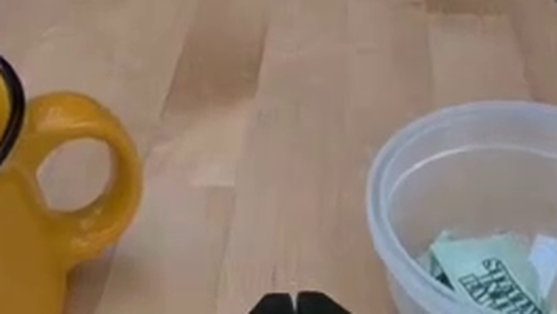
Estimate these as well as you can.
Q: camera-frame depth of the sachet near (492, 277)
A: It's roughly 26.4 centimeters from the lens.
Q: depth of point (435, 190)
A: It's roughly 27.4 centimeters from the lens.
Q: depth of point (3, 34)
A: It's roughly 42.8 centimeters from the lens.
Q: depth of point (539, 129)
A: It's roughly 27.0 centimeters from the lens.
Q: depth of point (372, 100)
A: It's roughly 36.8 centimeters from the lens.
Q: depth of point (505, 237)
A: It's roughly 28.2 centimeters from the lens.
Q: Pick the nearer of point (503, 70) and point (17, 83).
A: The nearer one is point (17, 83).
